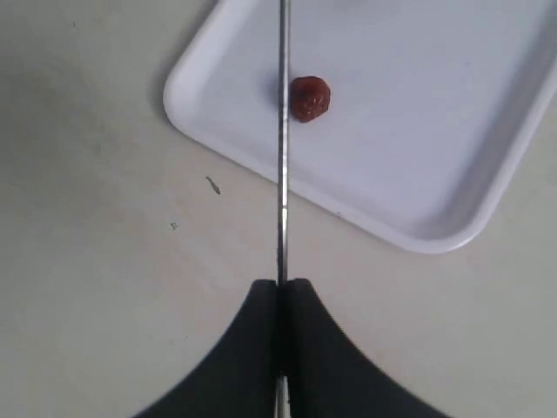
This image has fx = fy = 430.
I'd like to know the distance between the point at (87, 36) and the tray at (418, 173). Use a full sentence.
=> In the real scene, the point at (87, 36) and the tray at (418, 173) are separated by 23.5cm, point to point.
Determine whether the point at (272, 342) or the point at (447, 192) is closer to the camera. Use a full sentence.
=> Between the point at (272, 342) and the point at (447, 192), the lens is nearest to the point at (272, 342).
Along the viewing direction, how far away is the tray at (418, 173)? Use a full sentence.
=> From the viewpoint of this photo, the tray at (418, 173) is 22.4cm away.
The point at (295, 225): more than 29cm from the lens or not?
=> No.
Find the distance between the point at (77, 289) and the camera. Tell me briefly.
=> Measured from the camera, the point at (77, 289) is 24.3cm away.
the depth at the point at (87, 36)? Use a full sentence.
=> The distance from the camera to the point at (87, 36) is 29.4cm.
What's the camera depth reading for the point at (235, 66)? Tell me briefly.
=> The point at (235, 66) appears at a camera distance of 26.4cm.
